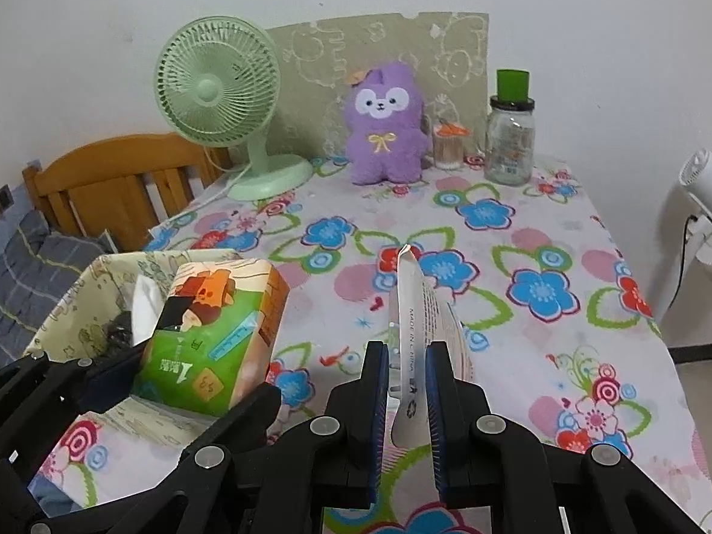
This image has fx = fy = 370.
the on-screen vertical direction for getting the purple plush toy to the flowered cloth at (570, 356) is down
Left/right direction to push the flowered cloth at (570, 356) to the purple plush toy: left.
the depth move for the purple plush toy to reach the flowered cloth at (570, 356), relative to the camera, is closer
